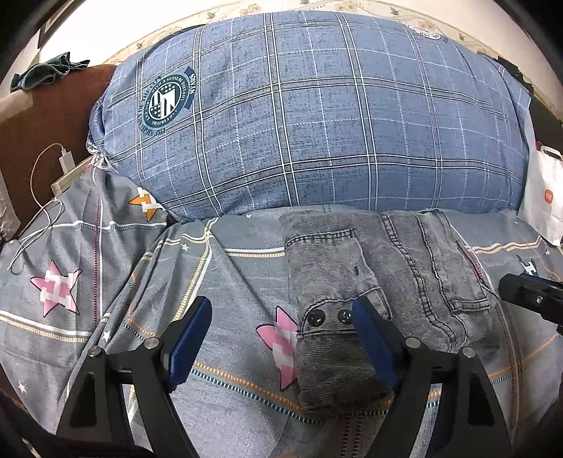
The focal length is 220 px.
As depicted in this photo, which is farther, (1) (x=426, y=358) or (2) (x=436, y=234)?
(2) (x=436, y=234)

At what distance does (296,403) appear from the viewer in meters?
0.151

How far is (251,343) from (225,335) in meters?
0.032

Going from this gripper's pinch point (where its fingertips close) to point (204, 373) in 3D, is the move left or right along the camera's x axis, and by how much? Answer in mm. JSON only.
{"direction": "left", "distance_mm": 77}

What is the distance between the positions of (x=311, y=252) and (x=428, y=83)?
1.433 ft

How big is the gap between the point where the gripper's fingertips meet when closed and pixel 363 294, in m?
0.081

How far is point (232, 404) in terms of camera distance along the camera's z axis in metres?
0.154

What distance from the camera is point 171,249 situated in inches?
13.73

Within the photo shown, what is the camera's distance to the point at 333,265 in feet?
0.661

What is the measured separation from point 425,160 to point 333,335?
38.8 centimetres

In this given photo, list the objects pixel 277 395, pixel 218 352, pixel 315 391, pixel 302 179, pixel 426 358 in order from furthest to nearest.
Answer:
pixel 302 179 > pixel 218 352 > pixel 277 395 > pixel 315 391 > pixel 426 358

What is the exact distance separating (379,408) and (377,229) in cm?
18.4

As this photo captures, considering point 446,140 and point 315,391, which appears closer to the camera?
point 315,391

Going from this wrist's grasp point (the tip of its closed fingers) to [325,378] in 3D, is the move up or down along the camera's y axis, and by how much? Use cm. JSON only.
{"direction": "down", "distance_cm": 6.1}

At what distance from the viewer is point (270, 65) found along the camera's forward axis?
0.305 metres

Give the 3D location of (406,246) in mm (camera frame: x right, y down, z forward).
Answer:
(133, 5, 202)

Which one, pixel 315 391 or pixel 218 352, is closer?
pixel 315 391

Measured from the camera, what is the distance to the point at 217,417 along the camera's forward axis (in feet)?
0.470

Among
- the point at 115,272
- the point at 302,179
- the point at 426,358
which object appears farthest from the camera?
the point at 302,179

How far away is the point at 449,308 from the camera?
14.7cm

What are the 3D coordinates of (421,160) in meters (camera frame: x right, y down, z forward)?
(0.277, -0.160, 0.338)

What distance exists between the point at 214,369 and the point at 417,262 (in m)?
0.231

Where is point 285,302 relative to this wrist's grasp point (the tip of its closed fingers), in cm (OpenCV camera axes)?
(0.6, 3.3, 10.7)

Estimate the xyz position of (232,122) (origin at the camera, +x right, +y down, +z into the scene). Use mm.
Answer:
(-88, -219, 350)

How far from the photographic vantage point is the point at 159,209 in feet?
1.367

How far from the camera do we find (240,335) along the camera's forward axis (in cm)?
21.1

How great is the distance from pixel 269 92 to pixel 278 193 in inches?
7.72
